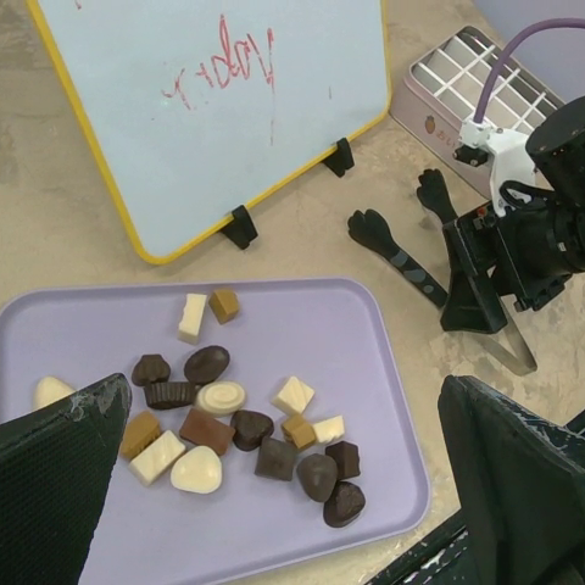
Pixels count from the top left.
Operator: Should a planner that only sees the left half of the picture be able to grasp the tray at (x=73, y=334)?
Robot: yes
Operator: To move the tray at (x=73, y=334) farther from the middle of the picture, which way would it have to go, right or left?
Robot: left
